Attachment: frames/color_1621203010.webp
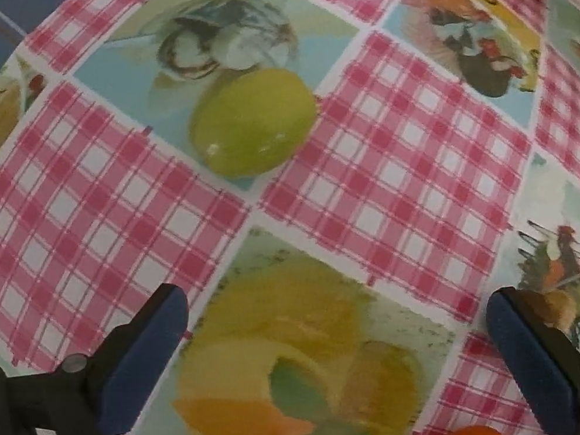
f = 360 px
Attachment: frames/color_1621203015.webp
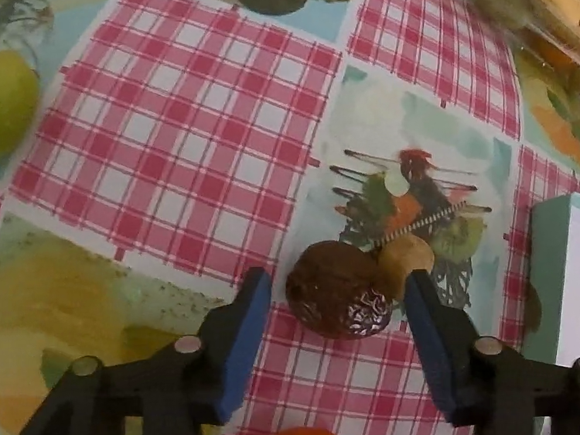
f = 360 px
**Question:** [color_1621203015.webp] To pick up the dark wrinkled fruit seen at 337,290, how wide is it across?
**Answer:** The width of the dark wrinkled fruit seen at 337,290 is 0.032 metres.

